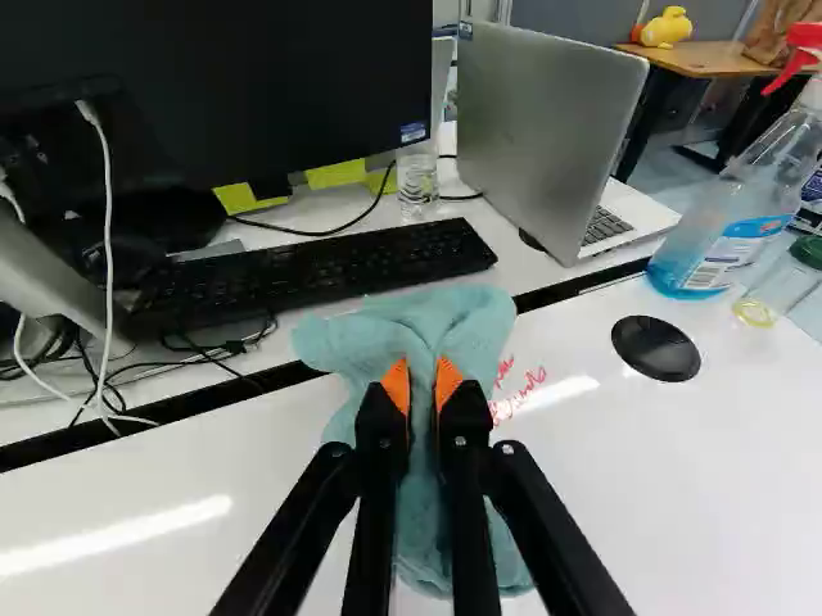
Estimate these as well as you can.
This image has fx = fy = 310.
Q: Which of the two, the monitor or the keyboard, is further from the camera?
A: The keyboard.
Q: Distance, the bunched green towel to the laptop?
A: 32.2 centimeters.
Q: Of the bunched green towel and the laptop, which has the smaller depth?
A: The bunched green towel.
